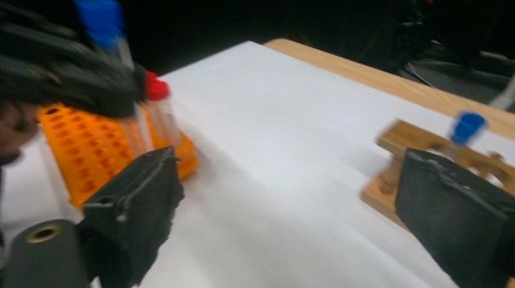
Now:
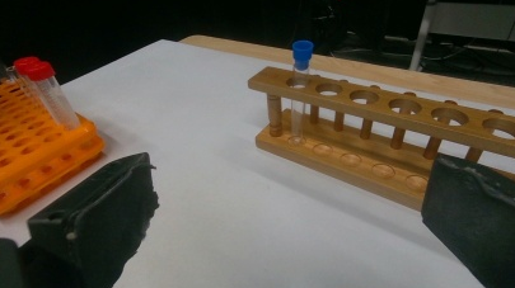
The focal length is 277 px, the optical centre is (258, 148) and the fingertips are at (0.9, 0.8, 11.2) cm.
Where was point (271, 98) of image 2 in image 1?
[398, 158]
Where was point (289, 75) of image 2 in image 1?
[430, 139]
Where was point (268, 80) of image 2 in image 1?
[402, 141]
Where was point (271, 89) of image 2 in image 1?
[401, 151]
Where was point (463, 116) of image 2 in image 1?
out of view
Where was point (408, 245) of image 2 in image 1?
out of view
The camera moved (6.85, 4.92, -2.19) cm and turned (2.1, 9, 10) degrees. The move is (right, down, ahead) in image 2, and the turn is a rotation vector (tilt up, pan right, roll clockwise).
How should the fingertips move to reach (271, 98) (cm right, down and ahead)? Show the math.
Match in image 1: (398, 158)
Lens distortion: small
Corrected for the turn = (398, 158) rotated by (-2.1, -9, -10) degrees = (348, 148)
Parallax in x = 348 - 271 = 77 px
Pixels from centre = 348 - 258 = 90 px
Depth = (focal length × move right - pixels from centre × move ahead) / parallax = (277 × 6.85 - 90 × (-2.19)) / 77 = (1897.45 - (-197.1)) / 77 = 2094.55 / 77 = 27.2 cm
Right of the camera = (x - centre x) × depth / focal length = (271 - 258) × 27.2 / 277 = 1.3 cm
Down from the camera = (y - centre y) × depth / focal length = (98 - 148) × 27.2 / 277 = -4.9 cm
Offset = (right, down, depth) - fingertips = (1.3, -4.9, 27.2) - (0.9, 0.8, 11.2) = (0.4, -5.7, 16.0) cm
Between the fingers? no
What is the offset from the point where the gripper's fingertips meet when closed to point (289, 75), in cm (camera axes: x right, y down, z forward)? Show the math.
Match in image 1: (430, 139)
Lens distortion: small
Corrected for the turn = (430, 139) rotated by (-2.1, -9, -10) degrees = (372, 126)
Parallax in x = 372 - 289 = 83 px
Pixels from centre = 372 - 258 = 114 px
Depth = (focal length × move right - pixels from centre × move ahead) / parallax = (277 × 6.85 - 114 × (-2.19)) / 83 = (1897.45 - (-249.66)) / 83 = 2147.11 / 83 = 25.9 cm
Right of the camera = (x - centre x) × depth / focal length = (289 - 258) × 25.9 / 277 = 2.9 cm
Down from the camera = (y - centre y) × depth / focal length = (75 - 148) × 25.9 / 277 = -6.8 cm
Offset = (right, down, depth) - fingertips = (2.9, -6.8, 25.9) - (0.9, 0.8, 11.2) = (2.0, -7.6, 14.7) cm
Between the fingers? no
